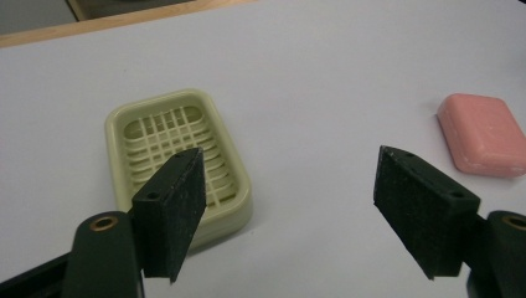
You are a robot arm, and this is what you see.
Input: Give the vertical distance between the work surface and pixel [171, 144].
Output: About 1.6 cm
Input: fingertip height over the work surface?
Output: About 9.8 cm
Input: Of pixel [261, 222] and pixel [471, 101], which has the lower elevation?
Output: Pixel [261, 222]
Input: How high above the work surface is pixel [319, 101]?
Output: About 0.0 cm
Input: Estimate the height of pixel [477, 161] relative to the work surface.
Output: About 2.0 cm
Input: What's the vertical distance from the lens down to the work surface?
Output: About 19.4 cm
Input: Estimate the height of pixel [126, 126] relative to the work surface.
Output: About 2.2 cm
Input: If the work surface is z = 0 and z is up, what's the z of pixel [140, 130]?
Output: About 1.5 cm
